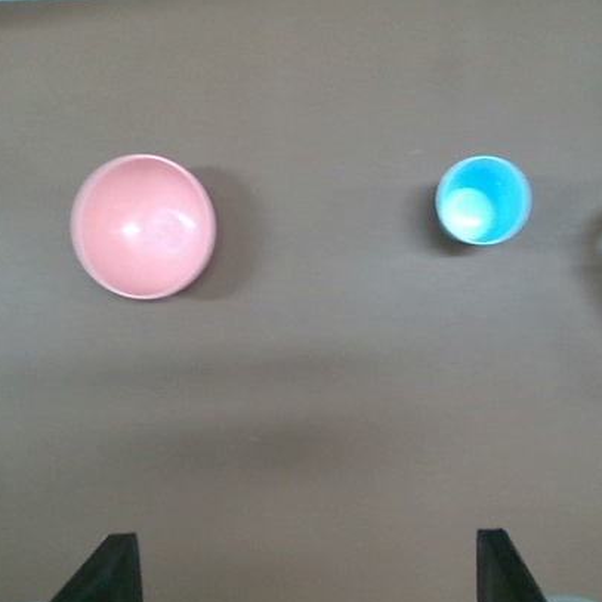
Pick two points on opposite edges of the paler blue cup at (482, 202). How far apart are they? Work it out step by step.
Physical span ≈ 8.4 cm
Edge pixels: (482, 156), (482, 244)
Apparent span = 244 - 156 = 88 px
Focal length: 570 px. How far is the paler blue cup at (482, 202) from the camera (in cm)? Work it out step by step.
Distance from the camera = focal length · physical span / apparent span = 570 · 8.4 / 88 = 54.4 cm
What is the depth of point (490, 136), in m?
0.56
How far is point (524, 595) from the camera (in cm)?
11.5
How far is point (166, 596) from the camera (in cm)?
60.4
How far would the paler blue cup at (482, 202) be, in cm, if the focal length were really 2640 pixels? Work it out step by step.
Distance from the camera = focal length · physical span / apparent span = 2640 · 8.4 / 88 = 252.0 cm
